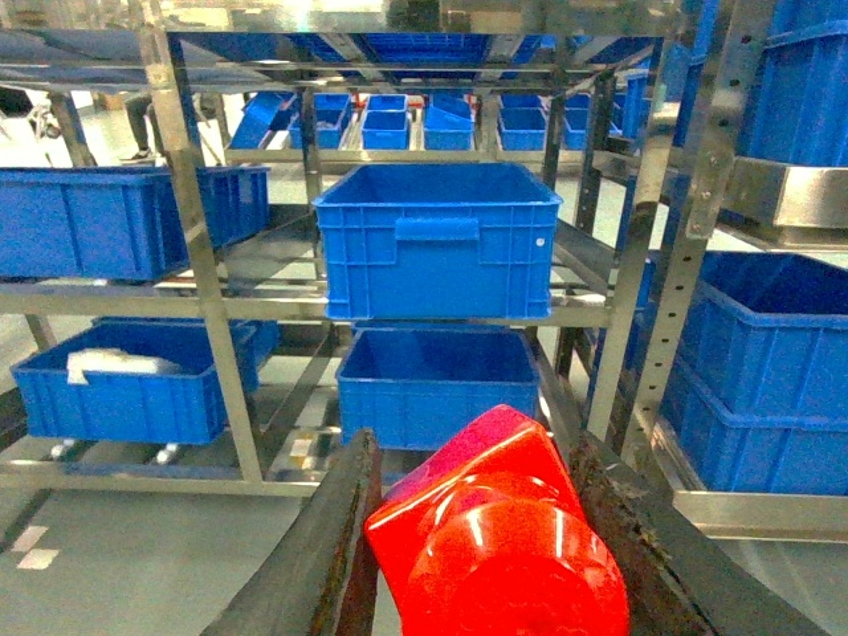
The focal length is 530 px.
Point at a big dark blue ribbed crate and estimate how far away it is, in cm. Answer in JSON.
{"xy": [448, 239], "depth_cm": 67.5}
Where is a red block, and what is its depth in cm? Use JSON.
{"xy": [484, 543], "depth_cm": 6.8}
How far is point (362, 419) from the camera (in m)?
1.133
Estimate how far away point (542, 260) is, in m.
0.711
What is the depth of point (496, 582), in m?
0.066
